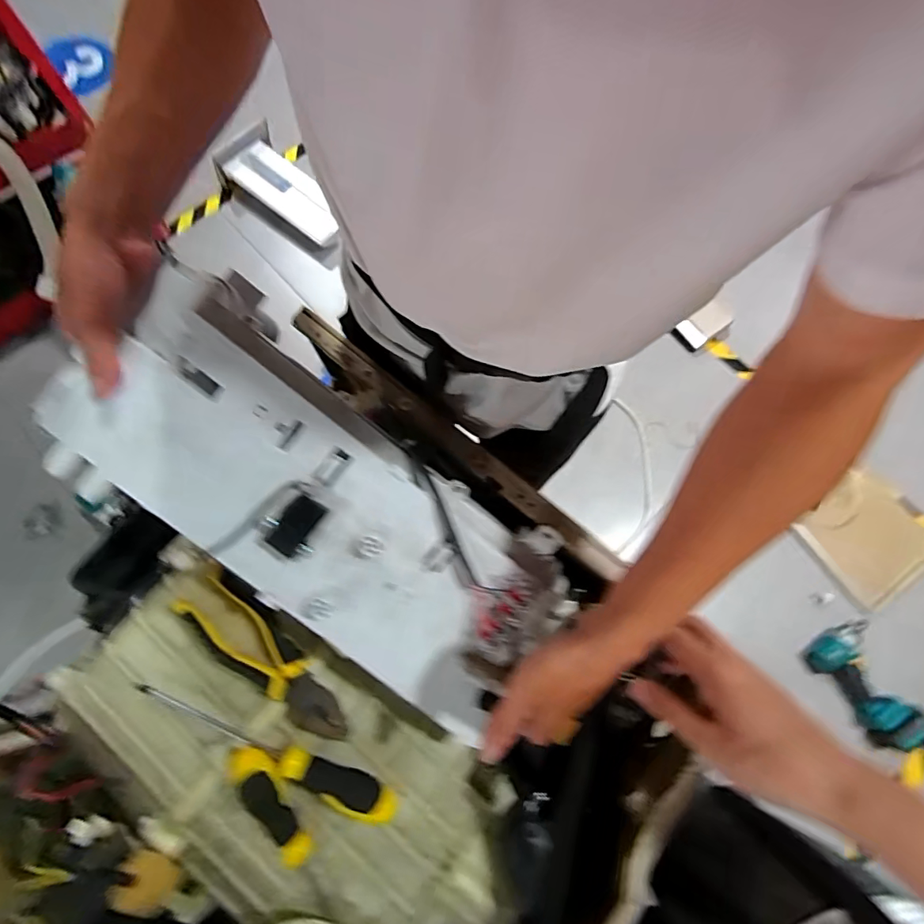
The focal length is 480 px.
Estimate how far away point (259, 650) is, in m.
0.419
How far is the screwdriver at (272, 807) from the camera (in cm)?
41.7
